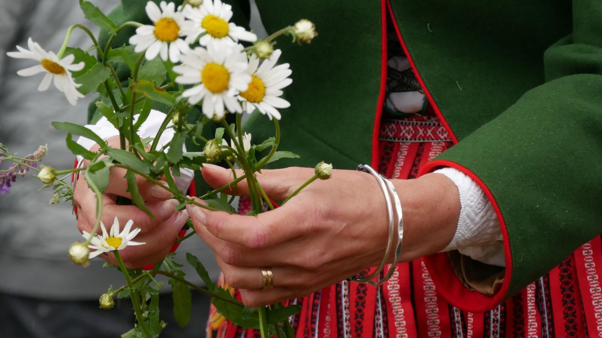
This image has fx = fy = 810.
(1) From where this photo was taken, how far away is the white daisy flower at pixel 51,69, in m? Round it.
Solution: The depth is 0.41m.
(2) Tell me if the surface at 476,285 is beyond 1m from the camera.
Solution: no
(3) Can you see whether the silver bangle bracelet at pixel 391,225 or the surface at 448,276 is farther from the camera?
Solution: That's the surface at 448,276.
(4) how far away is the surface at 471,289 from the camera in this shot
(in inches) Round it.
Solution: 25in, roughly.
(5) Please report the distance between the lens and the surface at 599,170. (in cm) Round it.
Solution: The depth is 58cm.
